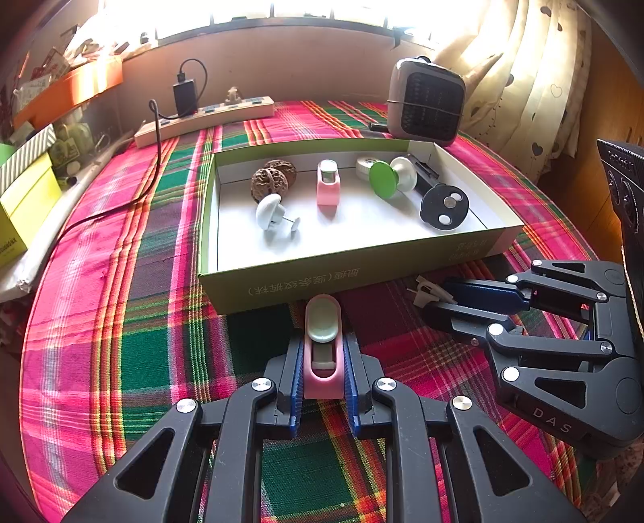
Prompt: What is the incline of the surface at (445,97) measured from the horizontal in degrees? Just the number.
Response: 84

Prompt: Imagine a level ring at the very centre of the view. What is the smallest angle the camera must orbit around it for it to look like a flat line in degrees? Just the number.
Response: 49

